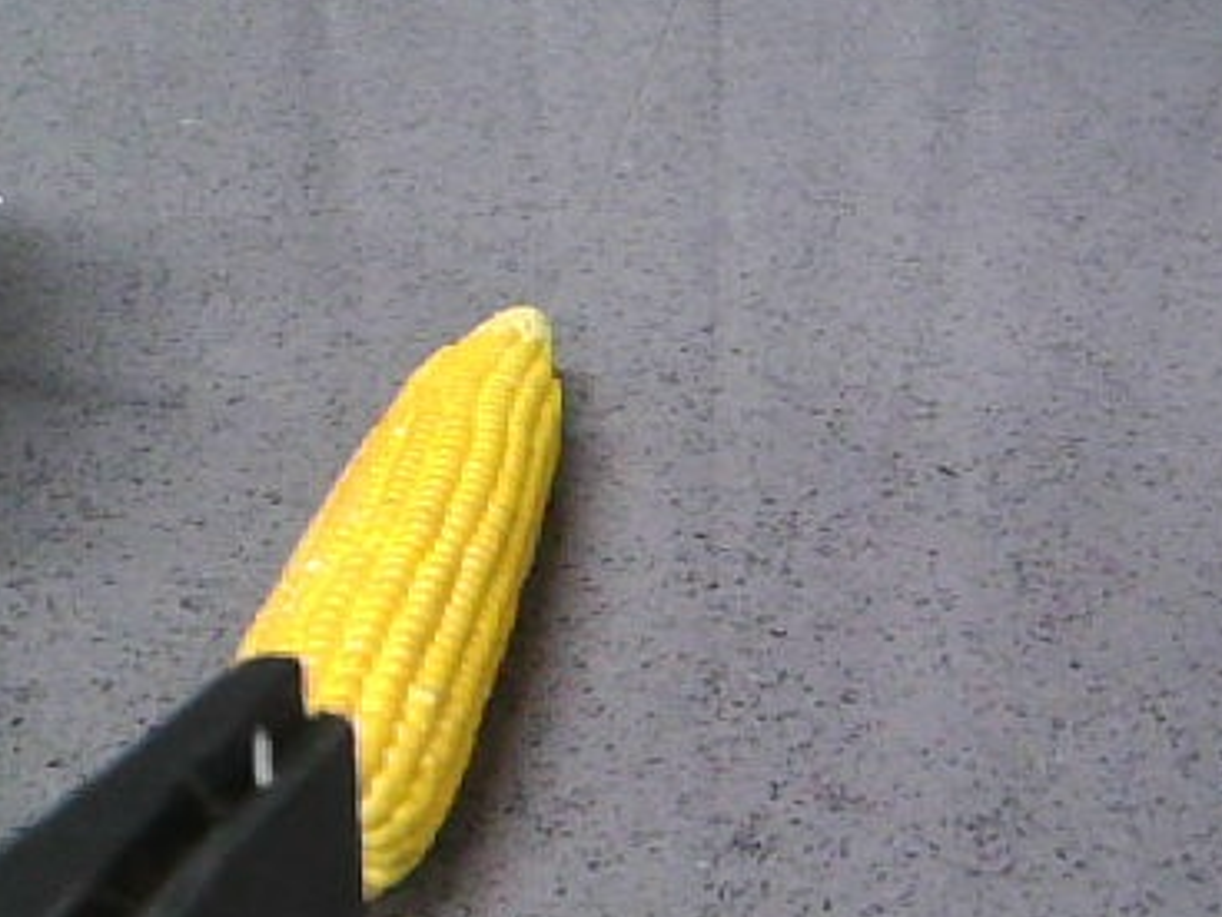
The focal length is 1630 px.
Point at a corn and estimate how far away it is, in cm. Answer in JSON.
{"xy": [400, 589], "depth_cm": 33.3}
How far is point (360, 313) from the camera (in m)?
0.501
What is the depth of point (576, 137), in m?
0.603
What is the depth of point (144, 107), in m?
0.609
